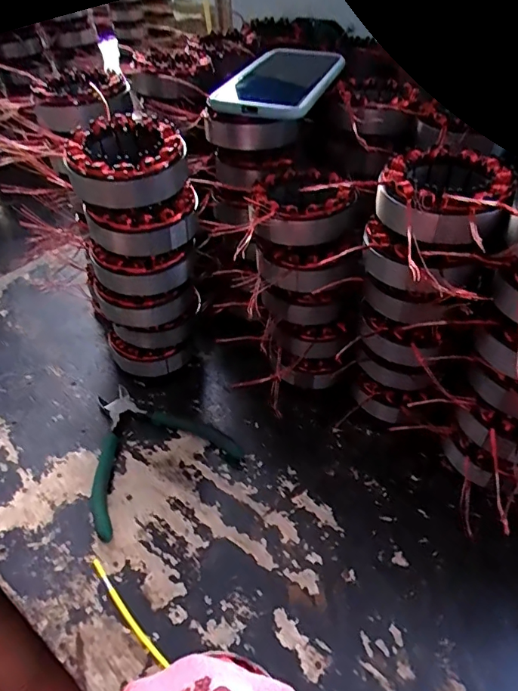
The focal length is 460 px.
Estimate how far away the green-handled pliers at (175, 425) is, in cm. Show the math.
Opposite edges: (95, 530), (237, 444)
Actual size parallel to the image plane ≈ 15.2 cm
Size in the image = sqrt((237 - 95)^2 + (530 - 444)^2) = 166 px
Distance from the camera = focal length * actual size / size in the image = 460 * 15.2 / 166 = 42.1 cm
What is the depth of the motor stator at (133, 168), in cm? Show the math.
Opposite edges: (63, 162), (186, 162)
Actual size parallel to the image plane ≈ 9.5 cm
Size in the image = 186 - 63 = 123 px
Distance from the camera = focal length * actual size / size in the image = 460 * 9.5 / 123 = 35.5 cm
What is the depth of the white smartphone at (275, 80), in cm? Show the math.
Opposite edges: (207, 103), (345, 60)
Actual size parallel to the image plane ≈ 13.3 cm
Size in the image = sqrt((345 - 207)^2 + (103 - 60)^2) = 145 px
Distance from the camera = focal length * actual size / size in the image = 460 * 13.3 / 145 = 42.2 cm
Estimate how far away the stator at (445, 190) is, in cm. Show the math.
Opposite edges: (375, 196), (512, 196)
Actual size parallel to the image plane ≈ 9.5 cm
Size in the image = 512 - 375 = 137 px
Distance from the camera = focal length * actual size / size in the image = 460 * 9.5 / 137 = 31.9 cm
